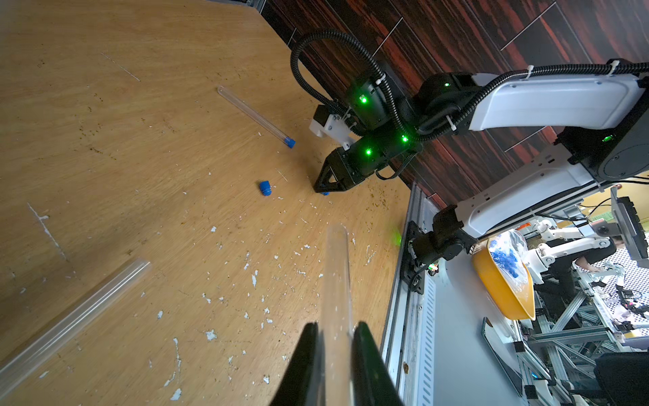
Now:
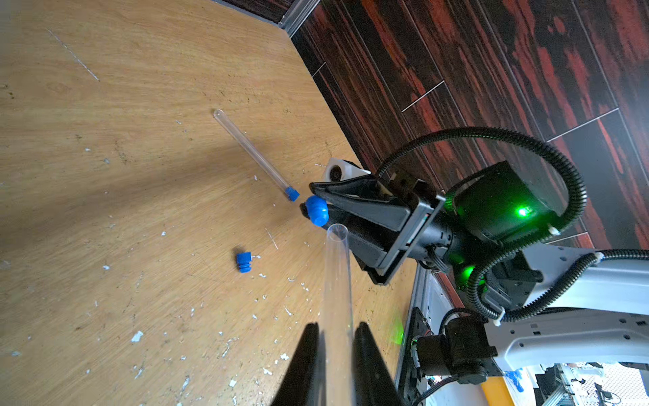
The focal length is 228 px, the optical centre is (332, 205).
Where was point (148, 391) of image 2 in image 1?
[228, 256]
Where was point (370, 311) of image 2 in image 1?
[370, 223]
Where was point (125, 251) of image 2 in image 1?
[192, 184]
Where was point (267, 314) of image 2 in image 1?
[290, 221]
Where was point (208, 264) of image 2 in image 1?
[242, 191]
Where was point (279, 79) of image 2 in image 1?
[259, 53]
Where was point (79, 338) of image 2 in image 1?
[184, 227]
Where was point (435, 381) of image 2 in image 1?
[432, 270]
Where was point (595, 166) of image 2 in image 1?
[545, 61]
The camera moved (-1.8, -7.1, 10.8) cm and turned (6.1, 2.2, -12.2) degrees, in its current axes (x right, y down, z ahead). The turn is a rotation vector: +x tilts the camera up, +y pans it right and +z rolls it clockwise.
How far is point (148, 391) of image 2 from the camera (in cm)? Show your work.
In image 1: (228, 256)
Lens distortion: small, but non-square pixels can throw off triangulation
Depth ≈ 17.2 cm
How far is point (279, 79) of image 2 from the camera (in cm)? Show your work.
In image 1: (259, 53)
Lens distortion: small, but non-square pixels can throw off triangulation
Depth ≈ 48.4 cm
